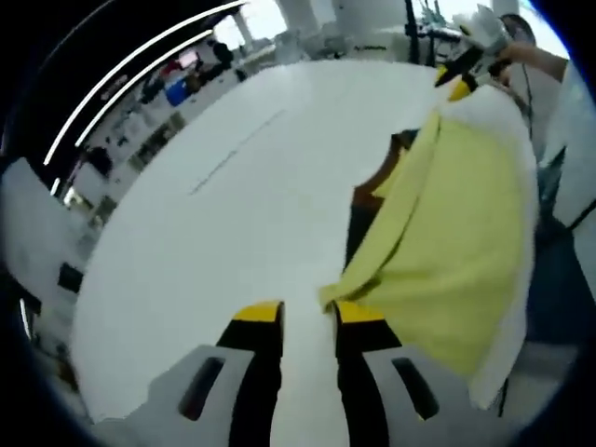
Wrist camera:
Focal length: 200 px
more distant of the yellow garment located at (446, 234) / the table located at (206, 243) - the table
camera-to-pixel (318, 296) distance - 18.4 centimetres
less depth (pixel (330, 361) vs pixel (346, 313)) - pixel (346, 313)
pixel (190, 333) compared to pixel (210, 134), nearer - pixel (190, 333)
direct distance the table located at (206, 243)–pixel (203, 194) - 12.1 centimetres
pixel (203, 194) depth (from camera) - 34.4 centimetres
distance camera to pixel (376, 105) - 33.4 centimetres
